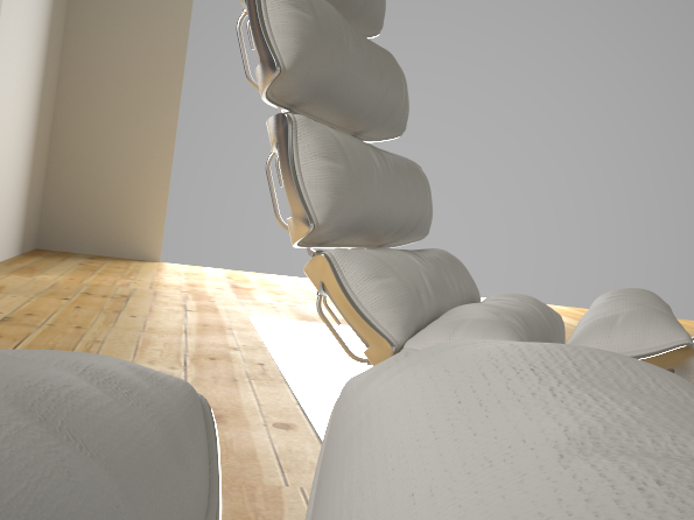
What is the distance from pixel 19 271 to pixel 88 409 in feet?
15.4

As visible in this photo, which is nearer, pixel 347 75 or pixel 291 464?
pixel 347 75

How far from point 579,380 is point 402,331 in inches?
30.7

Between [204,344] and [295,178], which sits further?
[204,344]

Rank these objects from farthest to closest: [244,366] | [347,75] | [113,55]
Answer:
1. [113,55]
2. [244,366]
3. [347,75]

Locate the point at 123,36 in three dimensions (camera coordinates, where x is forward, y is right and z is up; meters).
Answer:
(6.39, -1.38, 1.38)

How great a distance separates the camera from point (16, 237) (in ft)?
18.2

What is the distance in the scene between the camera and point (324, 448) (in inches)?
14.1

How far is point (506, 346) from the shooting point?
263 mm

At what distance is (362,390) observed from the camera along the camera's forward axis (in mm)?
342

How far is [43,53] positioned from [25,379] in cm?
569

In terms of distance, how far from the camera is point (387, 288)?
1.02 metres

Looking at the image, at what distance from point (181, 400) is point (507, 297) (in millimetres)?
989

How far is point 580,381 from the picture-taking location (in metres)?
0.22

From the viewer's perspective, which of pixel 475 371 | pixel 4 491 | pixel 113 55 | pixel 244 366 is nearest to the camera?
pixel 4 491

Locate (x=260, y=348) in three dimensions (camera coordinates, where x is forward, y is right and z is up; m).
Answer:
(3.14, -0.26, -0.26)

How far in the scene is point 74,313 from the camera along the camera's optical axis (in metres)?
3.46

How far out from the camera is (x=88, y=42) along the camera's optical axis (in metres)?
6.36

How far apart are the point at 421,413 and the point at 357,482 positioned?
0.07ft

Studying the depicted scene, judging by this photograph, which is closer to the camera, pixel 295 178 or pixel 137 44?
pixel 295 178

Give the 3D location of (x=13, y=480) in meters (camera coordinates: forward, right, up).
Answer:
(0.22, -0.07, -0.04)

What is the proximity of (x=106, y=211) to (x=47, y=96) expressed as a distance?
82 centimetres

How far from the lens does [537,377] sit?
0.74ft
